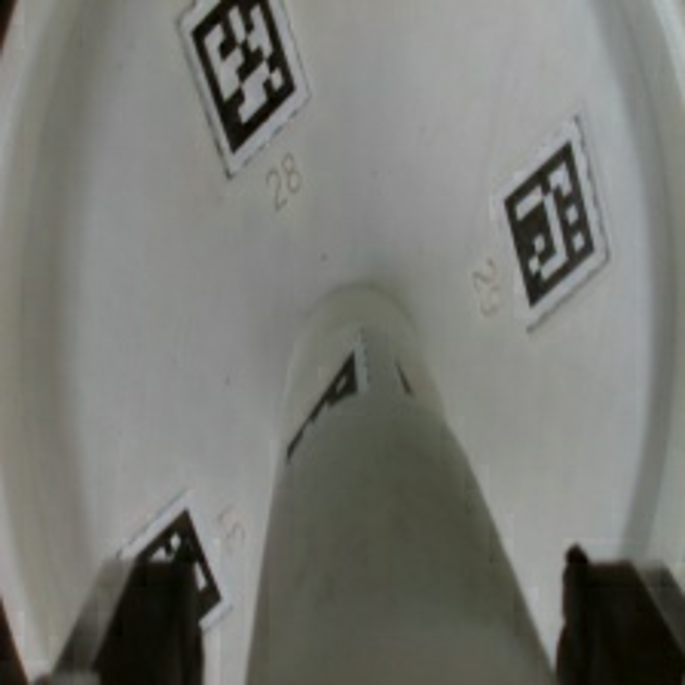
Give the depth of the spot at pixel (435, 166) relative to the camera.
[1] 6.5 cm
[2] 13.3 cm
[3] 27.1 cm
[2]

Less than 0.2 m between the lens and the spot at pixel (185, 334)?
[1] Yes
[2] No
[1]

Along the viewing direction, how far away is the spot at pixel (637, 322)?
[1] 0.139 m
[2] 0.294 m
[1]

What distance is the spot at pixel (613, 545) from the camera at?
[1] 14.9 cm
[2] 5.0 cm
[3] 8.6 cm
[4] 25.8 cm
[1]

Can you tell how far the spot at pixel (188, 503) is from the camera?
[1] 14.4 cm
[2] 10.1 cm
[1]

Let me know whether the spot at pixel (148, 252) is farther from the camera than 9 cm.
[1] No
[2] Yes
[2]

